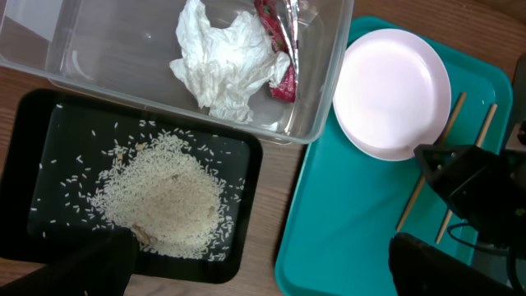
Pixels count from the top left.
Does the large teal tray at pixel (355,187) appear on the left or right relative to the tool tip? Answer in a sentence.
To bring the tool in line with the large teal tray at pixel (355,187), nudge it right.
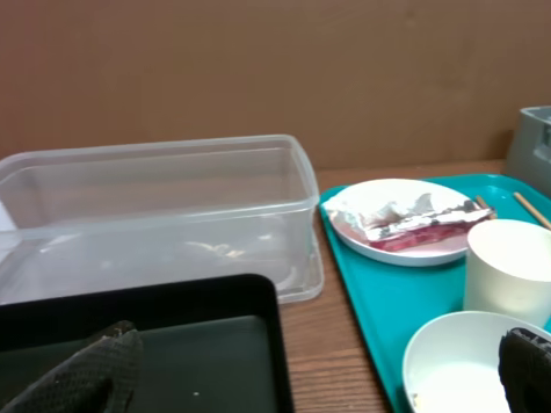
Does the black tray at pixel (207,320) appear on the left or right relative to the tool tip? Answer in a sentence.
To bring the tool in line with the black tray at pixel (207,320), nudge it left.
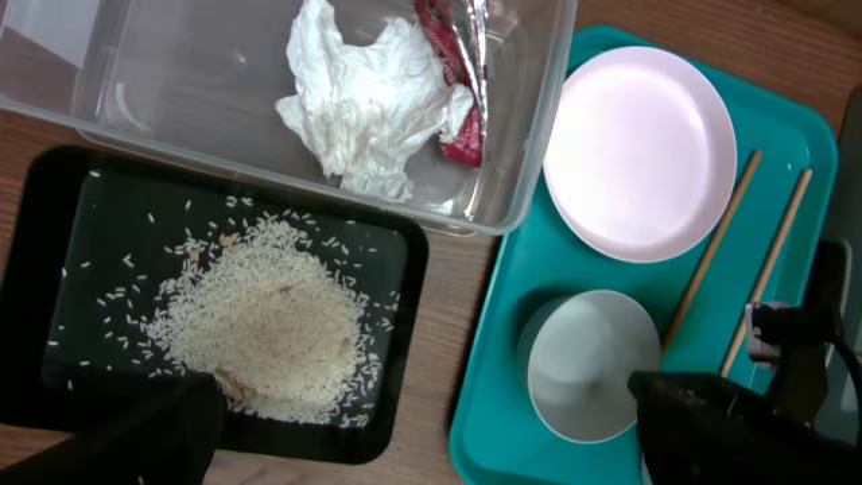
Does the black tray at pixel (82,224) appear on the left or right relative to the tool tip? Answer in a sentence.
To bring the tool in line with the black tray at pixel (82,224), nudge it left.
